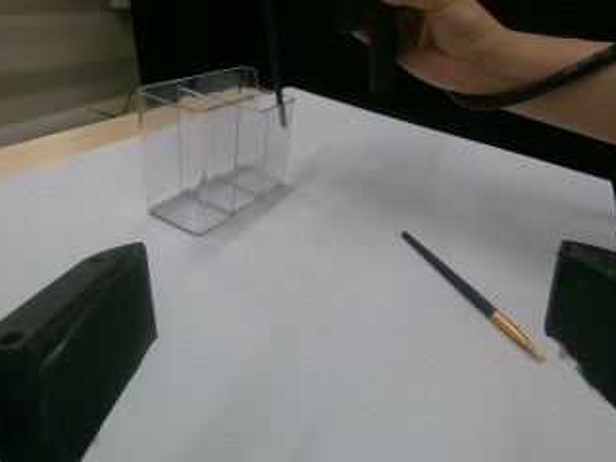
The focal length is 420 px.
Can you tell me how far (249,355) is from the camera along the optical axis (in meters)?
0.241

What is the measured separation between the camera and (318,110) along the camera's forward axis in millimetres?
625

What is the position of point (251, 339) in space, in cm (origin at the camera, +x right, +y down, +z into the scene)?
(-3.4, 6.5, 25.0)

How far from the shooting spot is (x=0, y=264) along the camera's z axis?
0.273 meters

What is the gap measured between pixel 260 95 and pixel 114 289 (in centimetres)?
34.6

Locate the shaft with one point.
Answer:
(274, 66)

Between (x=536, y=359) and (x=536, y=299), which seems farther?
(x=536, y=299)

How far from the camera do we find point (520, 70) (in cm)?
32.1

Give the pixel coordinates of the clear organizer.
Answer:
[218,145]

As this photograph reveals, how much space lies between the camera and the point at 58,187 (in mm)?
358

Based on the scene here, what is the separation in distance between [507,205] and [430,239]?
13.4cm

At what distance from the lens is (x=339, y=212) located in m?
0.388

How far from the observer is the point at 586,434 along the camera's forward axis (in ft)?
0.740

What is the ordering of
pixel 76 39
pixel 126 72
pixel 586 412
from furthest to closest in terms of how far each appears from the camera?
pixel 126 72 → pixel 76 39 → pixel 586 412

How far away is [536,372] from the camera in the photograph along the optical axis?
10.12 inches

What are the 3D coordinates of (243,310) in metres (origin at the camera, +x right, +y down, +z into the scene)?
(-0.041, 0.051, 0.269)

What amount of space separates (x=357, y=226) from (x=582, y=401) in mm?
204

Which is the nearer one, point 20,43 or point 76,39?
point 20,43

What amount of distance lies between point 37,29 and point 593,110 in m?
1.653
